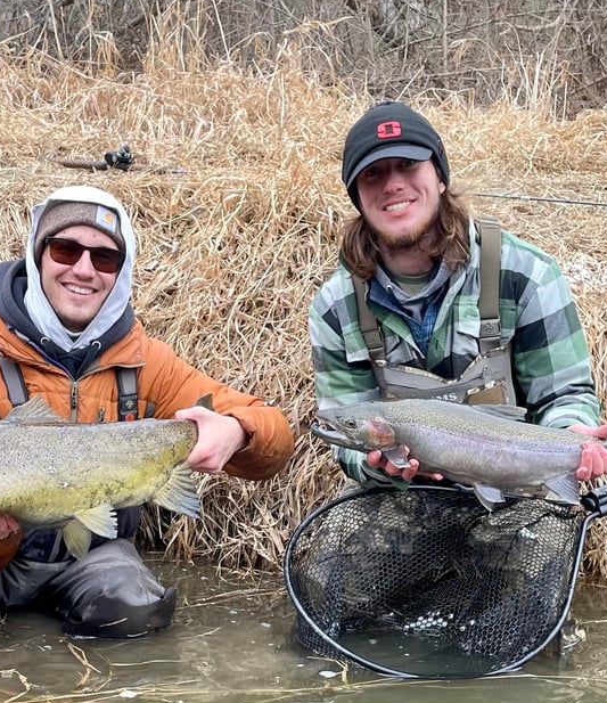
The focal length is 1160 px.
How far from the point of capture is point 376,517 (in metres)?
4.23

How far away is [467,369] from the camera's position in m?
4.09

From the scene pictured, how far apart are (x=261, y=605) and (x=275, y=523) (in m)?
0.49

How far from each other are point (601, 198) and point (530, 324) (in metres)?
2.71

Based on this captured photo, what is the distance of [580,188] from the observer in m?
6.88

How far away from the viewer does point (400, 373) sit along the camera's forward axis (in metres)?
4.13

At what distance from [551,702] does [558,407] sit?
1023mm

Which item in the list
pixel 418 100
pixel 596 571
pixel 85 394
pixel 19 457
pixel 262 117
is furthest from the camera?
pixel 418 100

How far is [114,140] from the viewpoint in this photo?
7295mm

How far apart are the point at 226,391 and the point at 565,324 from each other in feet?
4.07

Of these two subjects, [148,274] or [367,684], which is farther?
[148,274]

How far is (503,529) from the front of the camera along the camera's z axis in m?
4.21

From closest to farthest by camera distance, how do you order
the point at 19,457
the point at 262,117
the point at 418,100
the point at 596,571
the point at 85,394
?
the point at 19,457 < the point at 85,394 < the point at 596,571 < the point at 262,117 < the point at 418,100

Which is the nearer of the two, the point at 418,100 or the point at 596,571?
the point at 596,571

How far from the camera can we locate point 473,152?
24.5 ft

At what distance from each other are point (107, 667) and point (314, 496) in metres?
1.37

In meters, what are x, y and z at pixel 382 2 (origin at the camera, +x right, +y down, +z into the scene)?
(0.73, -3.28, 11.20)

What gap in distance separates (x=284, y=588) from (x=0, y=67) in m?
4.79

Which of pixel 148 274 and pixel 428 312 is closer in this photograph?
pixel 428 312

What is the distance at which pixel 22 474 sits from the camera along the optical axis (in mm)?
3340

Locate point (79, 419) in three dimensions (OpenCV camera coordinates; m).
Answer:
(-0.80, 0.24, 4.09)

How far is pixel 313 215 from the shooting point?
5790mm

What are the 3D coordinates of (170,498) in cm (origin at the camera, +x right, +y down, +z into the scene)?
(-42, 47, 364)
